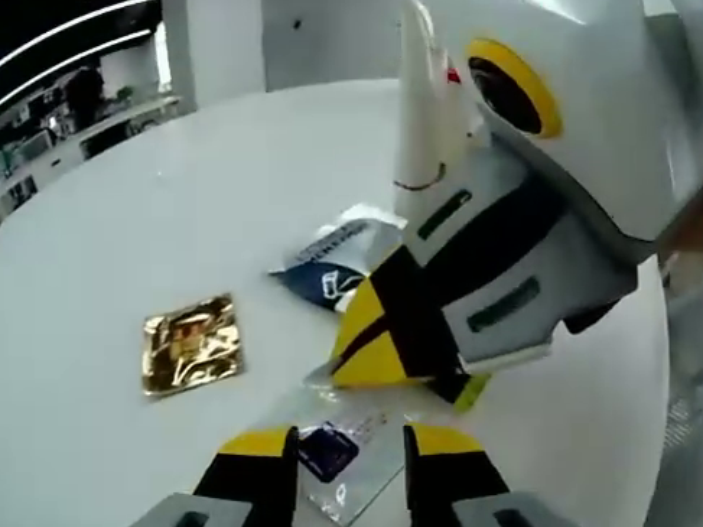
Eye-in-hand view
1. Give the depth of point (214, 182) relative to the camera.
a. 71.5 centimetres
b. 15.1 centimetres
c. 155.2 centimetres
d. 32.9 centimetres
d
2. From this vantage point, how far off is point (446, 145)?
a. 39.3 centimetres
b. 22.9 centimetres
b
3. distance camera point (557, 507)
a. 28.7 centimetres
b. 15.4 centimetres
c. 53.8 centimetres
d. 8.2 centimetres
d
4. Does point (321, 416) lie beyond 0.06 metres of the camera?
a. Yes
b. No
a
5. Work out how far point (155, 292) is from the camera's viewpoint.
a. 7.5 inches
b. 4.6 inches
a
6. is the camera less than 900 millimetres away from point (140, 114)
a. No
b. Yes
a
